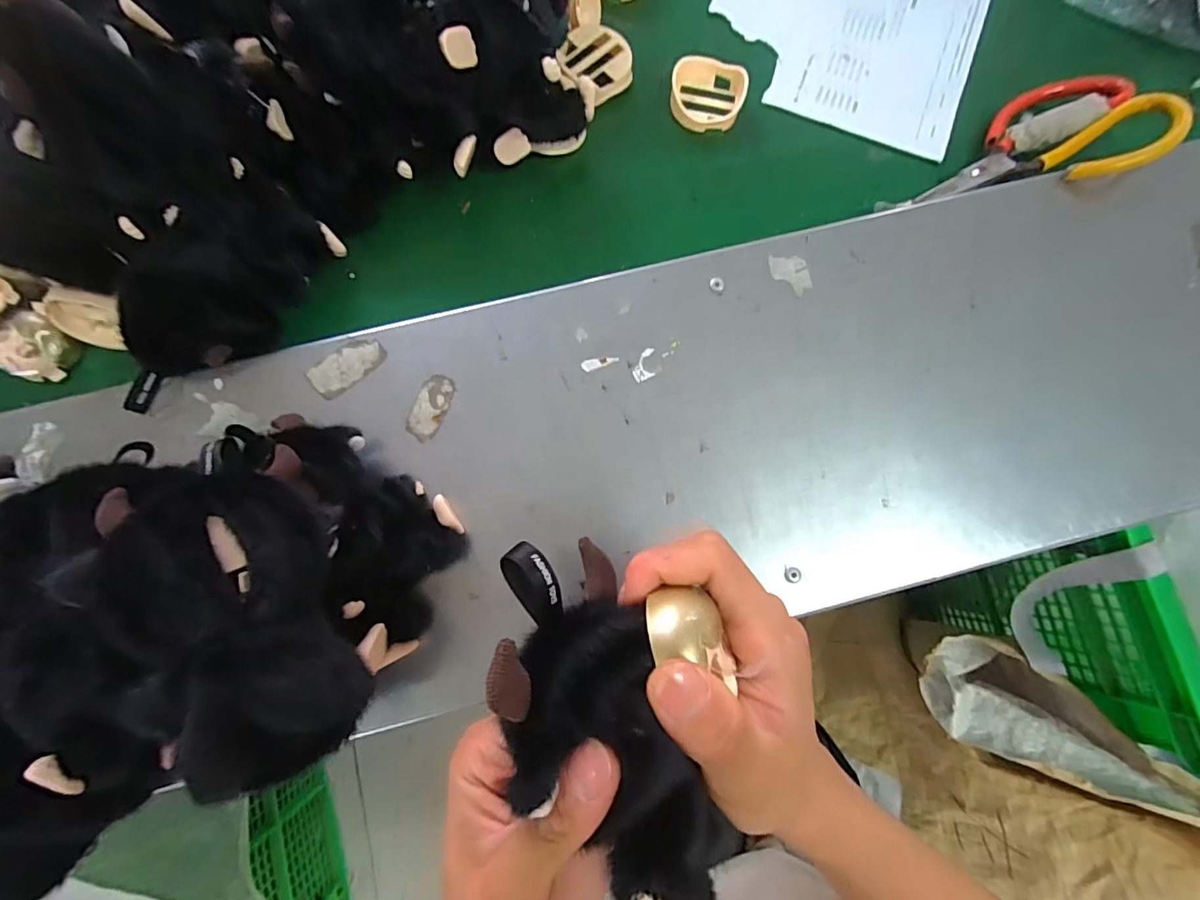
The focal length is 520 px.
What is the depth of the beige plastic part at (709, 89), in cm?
39.2
